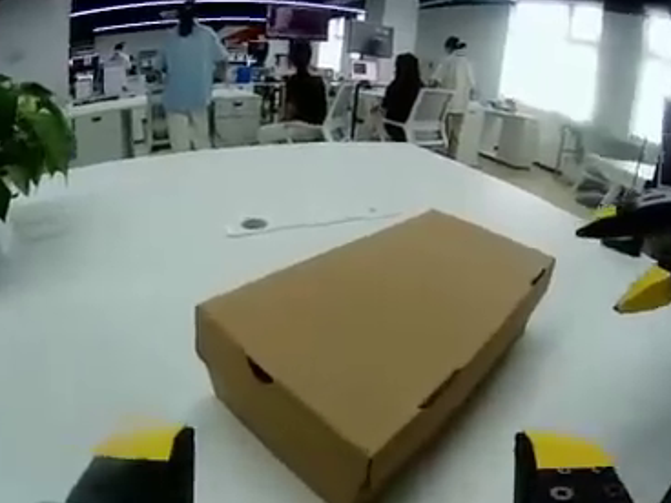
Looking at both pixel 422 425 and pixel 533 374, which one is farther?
pixel 533 374

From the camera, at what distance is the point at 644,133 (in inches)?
120.66

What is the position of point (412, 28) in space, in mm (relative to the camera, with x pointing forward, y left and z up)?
(5486, -1235, 3703)

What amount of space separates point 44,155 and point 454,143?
3623 mm

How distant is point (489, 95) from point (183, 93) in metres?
4.12

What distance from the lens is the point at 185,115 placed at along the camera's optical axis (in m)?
2.54

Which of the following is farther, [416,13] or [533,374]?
[416,13]

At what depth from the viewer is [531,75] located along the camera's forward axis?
4.19 m

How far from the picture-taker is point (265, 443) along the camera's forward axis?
0.24 meters

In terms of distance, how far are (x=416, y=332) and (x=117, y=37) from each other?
7.21 metres

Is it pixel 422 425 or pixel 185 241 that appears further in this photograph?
pixel 185 241

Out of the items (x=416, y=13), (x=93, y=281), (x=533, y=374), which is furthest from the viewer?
(x=416, y=13)

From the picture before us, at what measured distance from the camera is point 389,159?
1.04 meters

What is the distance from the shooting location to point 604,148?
352.8 centimetres

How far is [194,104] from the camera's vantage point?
98.52 inches

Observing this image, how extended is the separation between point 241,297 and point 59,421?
7.80 inches

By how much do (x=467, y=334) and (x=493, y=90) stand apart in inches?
214.54

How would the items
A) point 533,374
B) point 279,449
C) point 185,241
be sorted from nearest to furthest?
point 279,449
point 533,374
point 185,241

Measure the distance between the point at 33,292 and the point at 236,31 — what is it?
21.853 ft

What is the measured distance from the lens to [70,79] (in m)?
4.38

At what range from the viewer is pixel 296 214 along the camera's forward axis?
2.107ft

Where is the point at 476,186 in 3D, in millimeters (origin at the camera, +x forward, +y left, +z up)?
(878, -341, 158)

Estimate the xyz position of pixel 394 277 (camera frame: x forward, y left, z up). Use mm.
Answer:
(294, -46, -21)
